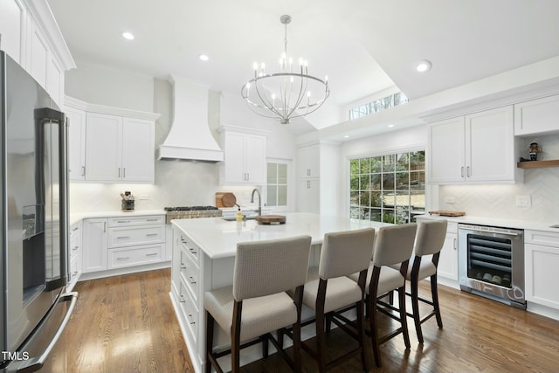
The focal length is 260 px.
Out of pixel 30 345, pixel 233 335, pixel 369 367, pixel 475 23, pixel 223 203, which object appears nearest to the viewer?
pixel 30 345

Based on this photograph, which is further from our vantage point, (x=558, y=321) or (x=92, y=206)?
(x=92, y=206)

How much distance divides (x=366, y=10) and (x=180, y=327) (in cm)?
381

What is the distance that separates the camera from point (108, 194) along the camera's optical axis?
422 cm

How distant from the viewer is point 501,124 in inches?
122

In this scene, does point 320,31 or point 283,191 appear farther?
point 283,191

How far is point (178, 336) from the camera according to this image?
2252 mm

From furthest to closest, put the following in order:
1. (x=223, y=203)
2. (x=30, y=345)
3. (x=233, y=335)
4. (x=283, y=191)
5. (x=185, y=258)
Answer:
(x=283, y=191) → (x=223, y=203) → (x=185, y=258) → (x=233, y=335) → (x=30, y=345)

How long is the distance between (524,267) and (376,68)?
3224mm

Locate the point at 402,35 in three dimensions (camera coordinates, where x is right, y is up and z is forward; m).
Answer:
(1.46, 1.80, 3.04)

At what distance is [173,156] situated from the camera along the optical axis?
4316mm

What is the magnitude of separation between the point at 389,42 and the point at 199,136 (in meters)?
3.30

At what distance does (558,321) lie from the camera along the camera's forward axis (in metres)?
2.55

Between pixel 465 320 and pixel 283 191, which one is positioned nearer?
pixel 465 320

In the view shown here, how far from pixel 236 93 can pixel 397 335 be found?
4836 millimetres

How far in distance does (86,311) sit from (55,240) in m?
2.03

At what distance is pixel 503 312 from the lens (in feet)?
8.91

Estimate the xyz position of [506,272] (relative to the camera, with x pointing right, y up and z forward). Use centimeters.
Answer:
(258, -97, 291)

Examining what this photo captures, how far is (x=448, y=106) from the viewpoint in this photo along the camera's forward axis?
342cm

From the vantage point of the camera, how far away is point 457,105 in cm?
337

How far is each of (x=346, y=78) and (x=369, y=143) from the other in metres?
1.39

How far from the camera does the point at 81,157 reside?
3713 mm

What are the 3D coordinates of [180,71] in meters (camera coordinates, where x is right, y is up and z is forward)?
(-1.66, 1.93, 4.29)
